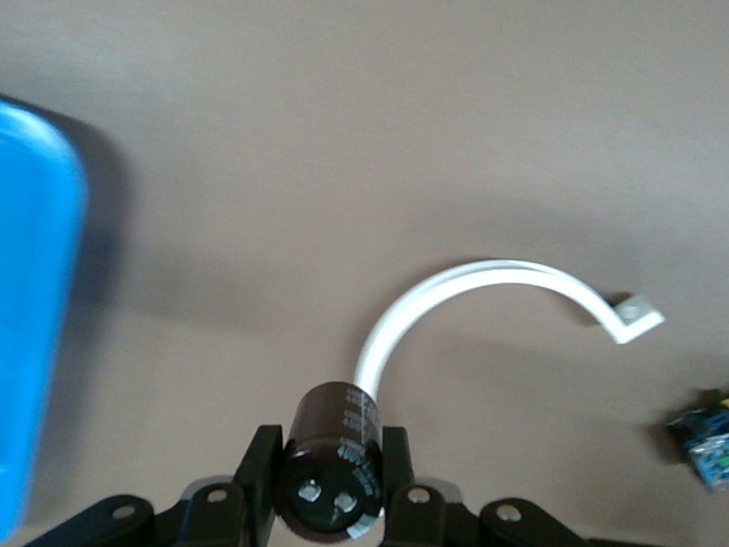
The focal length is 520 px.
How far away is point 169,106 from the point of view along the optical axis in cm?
27.1

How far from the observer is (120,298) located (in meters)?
0.295

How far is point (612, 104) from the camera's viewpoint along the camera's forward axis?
26.9 centimetres

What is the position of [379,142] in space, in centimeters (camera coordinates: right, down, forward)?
(0.8, -6.9, 27.5)

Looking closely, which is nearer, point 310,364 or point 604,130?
point 604,130

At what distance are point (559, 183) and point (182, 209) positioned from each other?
0.676 feet

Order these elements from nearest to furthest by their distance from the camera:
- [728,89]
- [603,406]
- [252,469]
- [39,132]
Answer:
[252,469], [39,132], [728,89], [603,406]

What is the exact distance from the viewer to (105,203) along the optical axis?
28.2cm

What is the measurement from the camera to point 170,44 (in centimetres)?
26.4

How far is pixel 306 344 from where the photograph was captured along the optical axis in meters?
0.301

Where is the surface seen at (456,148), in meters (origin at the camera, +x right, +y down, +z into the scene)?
(0.049, -0.067, 0.275)

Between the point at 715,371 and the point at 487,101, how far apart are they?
209mm

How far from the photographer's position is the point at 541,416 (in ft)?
1.021

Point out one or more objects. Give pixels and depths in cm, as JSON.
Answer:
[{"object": "curved white strip", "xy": [491, 282], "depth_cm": 26.9}, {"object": "capacitor", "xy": [329, 461], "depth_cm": 13.7}]

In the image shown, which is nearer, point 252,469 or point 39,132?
point 252,469

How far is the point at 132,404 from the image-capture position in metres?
0.310

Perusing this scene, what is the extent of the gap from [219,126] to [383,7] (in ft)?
0.340

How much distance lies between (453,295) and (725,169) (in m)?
0.160
